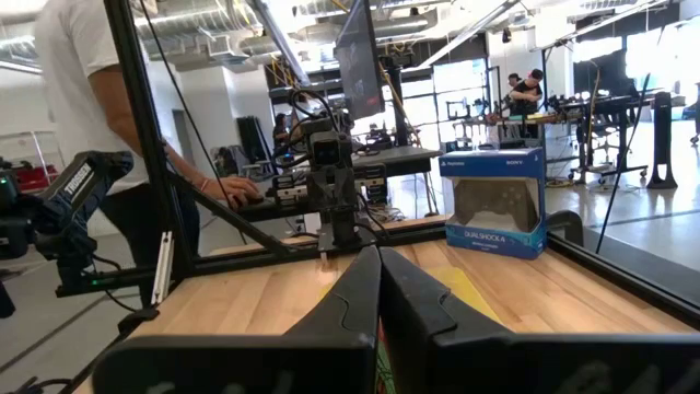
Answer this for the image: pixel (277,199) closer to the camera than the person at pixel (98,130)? Yes.
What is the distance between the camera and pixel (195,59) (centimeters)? 532 cm.
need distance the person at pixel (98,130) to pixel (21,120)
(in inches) 199 in.
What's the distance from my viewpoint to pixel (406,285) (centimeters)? 8 cm.
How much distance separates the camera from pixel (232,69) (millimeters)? 5445 mm.
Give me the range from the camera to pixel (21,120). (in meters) 4.48 m.
